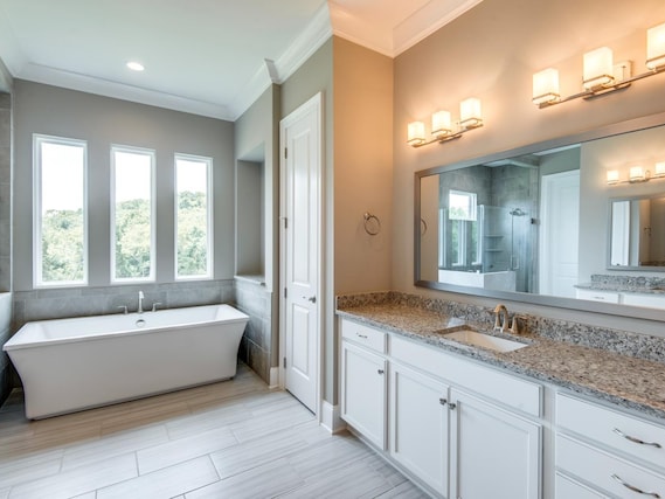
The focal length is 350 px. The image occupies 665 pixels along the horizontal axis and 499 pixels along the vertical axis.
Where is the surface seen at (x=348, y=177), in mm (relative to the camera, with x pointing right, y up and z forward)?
(125, 535, 2558)

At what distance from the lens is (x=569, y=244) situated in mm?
1699

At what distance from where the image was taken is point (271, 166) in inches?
129

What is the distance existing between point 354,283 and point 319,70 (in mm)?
1635

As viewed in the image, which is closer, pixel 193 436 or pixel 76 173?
pixel 193 436

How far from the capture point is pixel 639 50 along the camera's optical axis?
1.44m

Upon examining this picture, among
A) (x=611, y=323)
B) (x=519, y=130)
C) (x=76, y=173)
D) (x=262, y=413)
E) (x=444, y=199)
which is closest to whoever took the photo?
(x=611, y=323)

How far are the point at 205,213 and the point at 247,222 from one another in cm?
50

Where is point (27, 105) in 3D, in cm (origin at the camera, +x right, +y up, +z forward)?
(-284, 134, 336)

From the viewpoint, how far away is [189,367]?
3297 millimetres

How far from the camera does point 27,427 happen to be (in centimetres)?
268

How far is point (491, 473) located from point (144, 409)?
271cm

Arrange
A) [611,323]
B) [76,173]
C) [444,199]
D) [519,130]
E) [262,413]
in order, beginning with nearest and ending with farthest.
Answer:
[611,323]
[519,130]
[444,199]
[262,413]
[76,173]

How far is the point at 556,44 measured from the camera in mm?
1725

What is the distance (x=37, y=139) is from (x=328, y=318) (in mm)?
3327

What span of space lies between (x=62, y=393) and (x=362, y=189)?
9.33 feet

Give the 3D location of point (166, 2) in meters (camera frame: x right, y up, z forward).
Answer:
(-1.12, 1.67, 2.40)

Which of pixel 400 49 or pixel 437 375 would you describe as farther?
pixel 400 49

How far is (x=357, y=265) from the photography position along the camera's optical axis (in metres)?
2.61

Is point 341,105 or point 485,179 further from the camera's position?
point 341,105

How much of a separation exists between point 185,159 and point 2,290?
2103mm

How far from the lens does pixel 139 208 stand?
3.93 meters

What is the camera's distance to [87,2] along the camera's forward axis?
7.98ft
